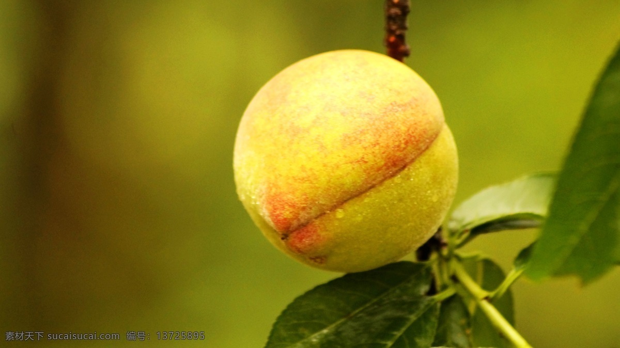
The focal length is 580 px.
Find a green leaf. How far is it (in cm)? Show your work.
Pixel: (503, 207)
Endpoints: (449, 229), (554, 183)
Size in pixels = √((554 - 449)² + (229 - 183)²) = 115 px
Physical size ≈ 4.0 cm
Distance from the camera = focal length × physical size / size in pixels = 580 × 4.0 / 115 = 20.2 cm
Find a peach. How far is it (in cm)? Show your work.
Pixel: (345, 161)
Endpoints: (245, 111), (446, 211)
Size in pixels = √((446 - 245)² + (211 - 111)²) = 225 px
Physical size ≈ 5.9 cm
Distance from the camera = focal length × physical size / size in pixels = 580 × 5.9 / 225 = 15.2 cm
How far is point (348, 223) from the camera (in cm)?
14.8
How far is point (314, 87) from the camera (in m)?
0.15
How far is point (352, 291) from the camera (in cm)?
17.9
